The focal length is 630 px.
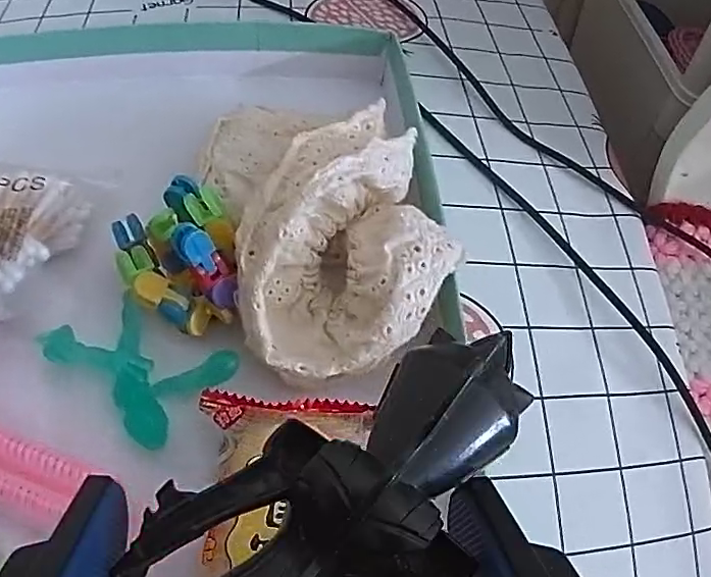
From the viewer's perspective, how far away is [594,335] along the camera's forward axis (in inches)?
9.47

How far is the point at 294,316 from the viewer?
19.9 centimetres

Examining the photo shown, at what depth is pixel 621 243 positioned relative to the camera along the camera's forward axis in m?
0.27

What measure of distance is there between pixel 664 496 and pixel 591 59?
1.226ft

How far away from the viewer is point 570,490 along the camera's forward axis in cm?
20.5

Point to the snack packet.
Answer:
(269,418)

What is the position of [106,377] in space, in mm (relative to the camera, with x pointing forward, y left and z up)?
(198, 83, -30)

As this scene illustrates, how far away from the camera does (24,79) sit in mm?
265

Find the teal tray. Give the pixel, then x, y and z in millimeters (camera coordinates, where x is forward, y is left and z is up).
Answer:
[158,40], at (268, 89, 118)

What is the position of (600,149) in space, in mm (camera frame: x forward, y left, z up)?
(300, -127, 72)

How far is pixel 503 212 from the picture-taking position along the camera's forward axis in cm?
26.8

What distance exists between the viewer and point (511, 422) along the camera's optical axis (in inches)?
4.36

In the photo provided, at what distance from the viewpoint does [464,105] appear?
11.91 inches

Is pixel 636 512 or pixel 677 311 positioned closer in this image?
pixel 636 512

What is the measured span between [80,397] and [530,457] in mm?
157

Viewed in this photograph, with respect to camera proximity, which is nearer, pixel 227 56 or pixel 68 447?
pixel 68 447

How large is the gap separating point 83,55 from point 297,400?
0.663 ft

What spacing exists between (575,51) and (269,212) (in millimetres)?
415
